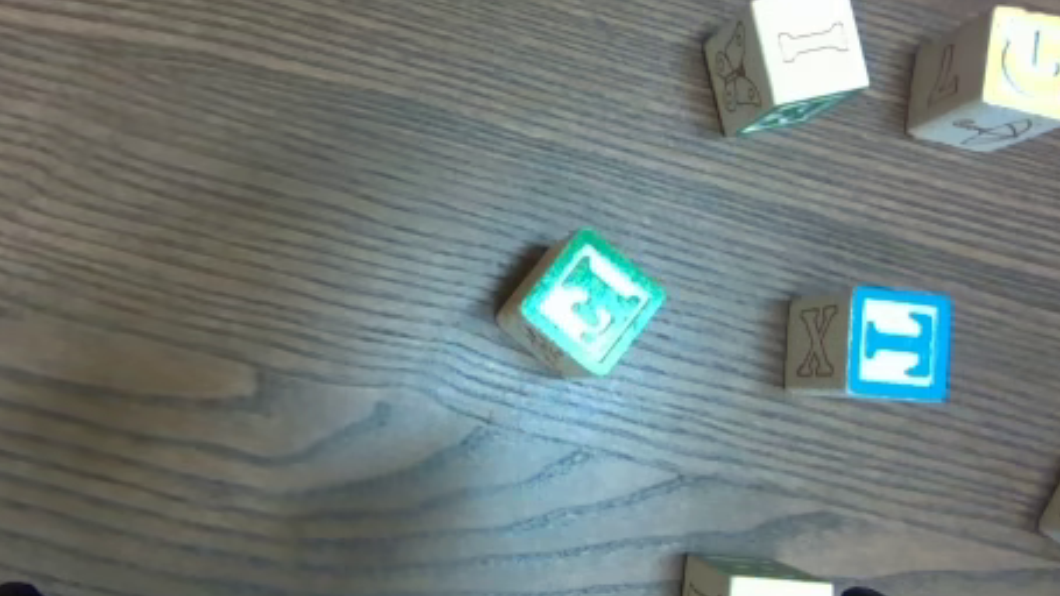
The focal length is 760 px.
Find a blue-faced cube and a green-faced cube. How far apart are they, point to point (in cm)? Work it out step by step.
Blue-faced cube: at (867, 334), depth ≈ 20.9 cm
Green-faced cube: at (583, 306), depth ≈ 20.2 cm
Difference across the image ≈ 8.1 cm
Depth difference = 20.9 - 20.2 = 0.7 cm
Distance = √(difference across the image² + depth difference²) = √(8.1² + 0.7²) = 8.1 cm
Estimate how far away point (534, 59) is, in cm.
23.5
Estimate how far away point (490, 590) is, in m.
0.23
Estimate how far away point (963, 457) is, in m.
0.24
